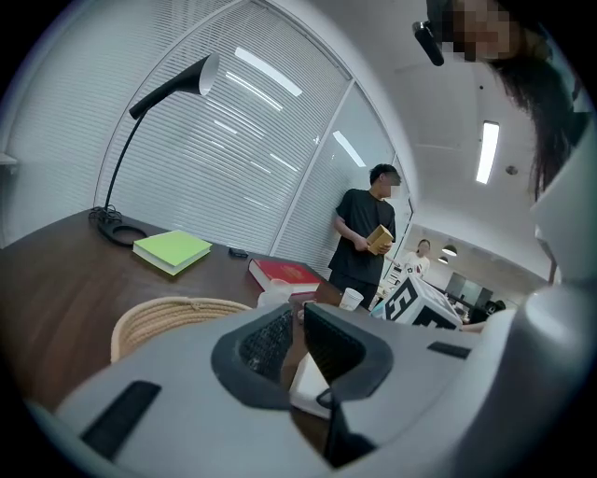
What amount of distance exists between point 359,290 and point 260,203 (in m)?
0.94

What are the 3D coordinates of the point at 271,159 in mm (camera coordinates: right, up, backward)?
(-149, 445, -740)

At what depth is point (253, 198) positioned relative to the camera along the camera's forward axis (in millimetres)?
760

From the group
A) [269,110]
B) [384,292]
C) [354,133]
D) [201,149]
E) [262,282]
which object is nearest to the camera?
[262,282]

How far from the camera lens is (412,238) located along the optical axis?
284.8 centimetres

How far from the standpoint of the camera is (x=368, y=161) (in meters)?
1.23

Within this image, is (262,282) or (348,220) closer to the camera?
(262,282)

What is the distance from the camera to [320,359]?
0.08 meters

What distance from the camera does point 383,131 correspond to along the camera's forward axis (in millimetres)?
1228

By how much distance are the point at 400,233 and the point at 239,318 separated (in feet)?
11.22

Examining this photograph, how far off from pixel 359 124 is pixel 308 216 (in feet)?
3.23

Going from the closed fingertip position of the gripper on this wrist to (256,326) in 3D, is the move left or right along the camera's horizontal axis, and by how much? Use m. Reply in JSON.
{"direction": "left", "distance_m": 0.032}

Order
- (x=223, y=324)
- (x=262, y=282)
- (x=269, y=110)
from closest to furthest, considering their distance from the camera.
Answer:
(x=223, y=324) → (x=262, y=282) → (x=269, y=110)

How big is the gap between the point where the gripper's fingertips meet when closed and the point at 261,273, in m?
0.39

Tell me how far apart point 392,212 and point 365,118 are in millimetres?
932

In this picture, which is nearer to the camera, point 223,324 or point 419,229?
point 223,324

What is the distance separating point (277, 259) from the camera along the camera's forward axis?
88.1cm

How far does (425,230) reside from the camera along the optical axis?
8.733ft

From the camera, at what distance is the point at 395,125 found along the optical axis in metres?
1.34

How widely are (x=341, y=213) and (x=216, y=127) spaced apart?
1013mm

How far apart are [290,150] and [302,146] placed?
9.8cm

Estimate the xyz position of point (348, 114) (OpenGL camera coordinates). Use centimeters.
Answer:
(41.7, 101.4, -91.0)

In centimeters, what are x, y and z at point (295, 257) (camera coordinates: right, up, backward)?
(-2.1, -15.9, -108.4)

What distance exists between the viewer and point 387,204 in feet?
3.50

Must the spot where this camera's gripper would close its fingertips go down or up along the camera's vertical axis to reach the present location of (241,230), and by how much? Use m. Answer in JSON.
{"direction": "up", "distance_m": 0.092}

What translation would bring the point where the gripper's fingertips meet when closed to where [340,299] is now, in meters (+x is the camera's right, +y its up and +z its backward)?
(0.196, -0.243, -0.510)

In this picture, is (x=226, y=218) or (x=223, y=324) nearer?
(x=223, y=324)
